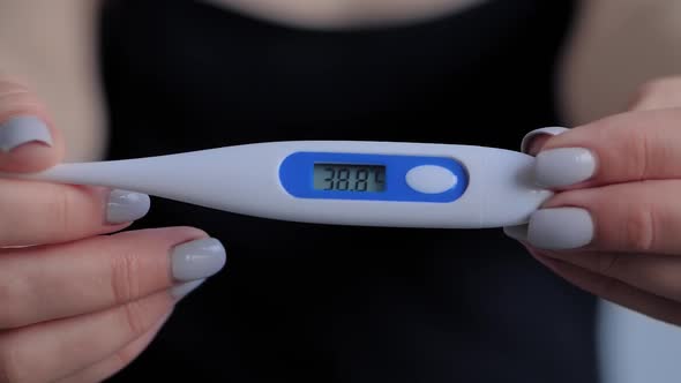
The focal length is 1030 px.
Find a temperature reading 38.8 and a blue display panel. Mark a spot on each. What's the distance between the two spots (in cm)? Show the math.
Temperature reading 38.8: pixel (349, 178), depth ≈ 22.1 cm
Blue display panel: pixel (363, 178), depth ≈ 22.1 cm
Difference in the image plane ≈ 0.3 cm
Depth difference = 22.1 - 22.1 = 0.0 cm
Total distance = √(difference in the image plane² + depth difference²) = √(0.3² + 0.0²) = 0.3 cm
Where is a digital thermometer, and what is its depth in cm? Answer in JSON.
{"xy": [336, 182], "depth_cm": 22.1}
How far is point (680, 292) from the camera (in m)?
0.221
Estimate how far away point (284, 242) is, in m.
0.291
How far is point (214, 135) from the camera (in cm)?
29.9
